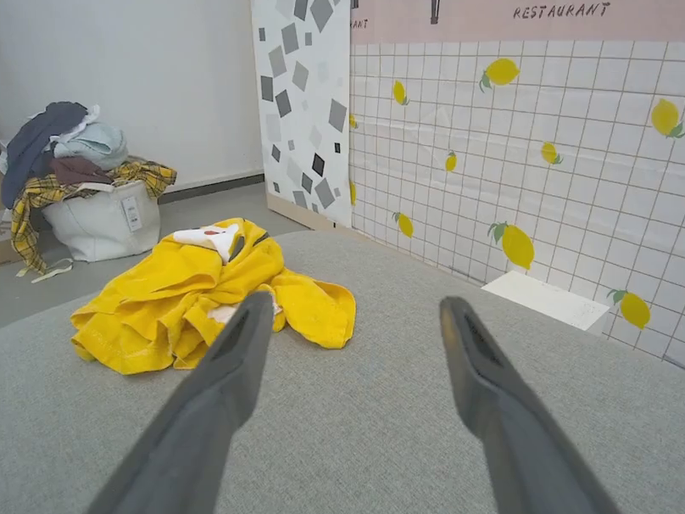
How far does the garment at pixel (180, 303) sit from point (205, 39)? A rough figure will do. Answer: about 171 cm
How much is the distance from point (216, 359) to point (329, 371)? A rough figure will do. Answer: about 25 cm
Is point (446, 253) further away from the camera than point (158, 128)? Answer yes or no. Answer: no
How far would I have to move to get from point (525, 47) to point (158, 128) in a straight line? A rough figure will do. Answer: about 144 cm
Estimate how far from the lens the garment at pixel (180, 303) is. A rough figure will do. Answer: about 33 cm
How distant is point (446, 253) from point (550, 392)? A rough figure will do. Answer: about 80 cm
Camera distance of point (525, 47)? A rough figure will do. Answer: about 80 cm
